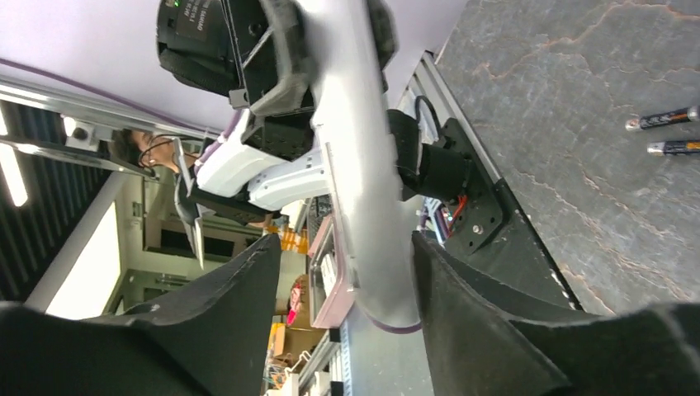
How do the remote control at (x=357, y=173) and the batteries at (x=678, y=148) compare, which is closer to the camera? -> the remote control
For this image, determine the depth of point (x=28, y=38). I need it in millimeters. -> around 587 mm
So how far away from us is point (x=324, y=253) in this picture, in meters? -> around 0.865 m
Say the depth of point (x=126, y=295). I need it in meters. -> around 4.611 m
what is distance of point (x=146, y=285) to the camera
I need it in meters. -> around 4.720 m
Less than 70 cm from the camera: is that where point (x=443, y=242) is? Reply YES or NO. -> YES
